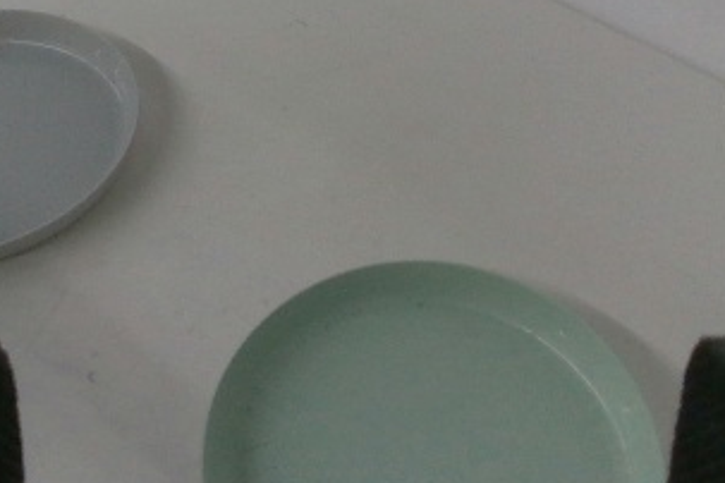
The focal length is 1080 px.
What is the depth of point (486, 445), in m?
0.477
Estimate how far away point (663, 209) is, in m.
0.565
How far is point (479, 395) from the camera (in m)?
0.493
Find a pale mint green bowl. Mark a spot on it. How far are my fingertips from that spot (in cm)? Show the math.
Where the fingertips would meet: pixel (350, 420), depth ≈ 11.9 cm
Pale mint green bowl: pixel (429, 433), depth ≈ 48.1 cm
Forward = object depth - fingertip depth = 48.1 - 11.9 = 36.2 cm
Right of the fingertips ≈ 5.5 cm
Down from the fingertips ≈ 10.2 cm
Distance = sqrt(forward^2 + right^2 + down^2) = sqrt(36.2^2 + 5.5^2 + 10.2^2) = 38.0 cm
